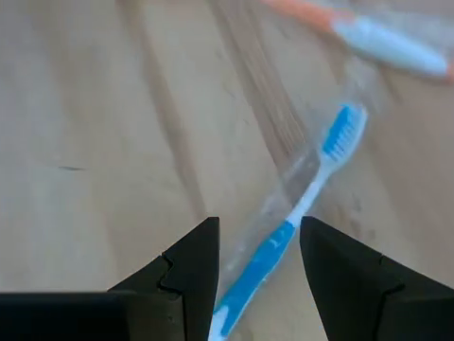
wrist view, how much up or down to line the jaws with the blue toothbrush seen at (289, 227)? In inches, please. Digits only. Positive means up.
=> -0.9
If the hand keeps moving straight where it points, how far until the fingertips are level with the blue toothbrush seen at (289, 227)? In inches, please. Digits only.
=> 1.5
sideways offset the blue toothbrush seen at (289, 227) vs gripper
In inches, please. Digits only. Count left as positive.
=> -0.8
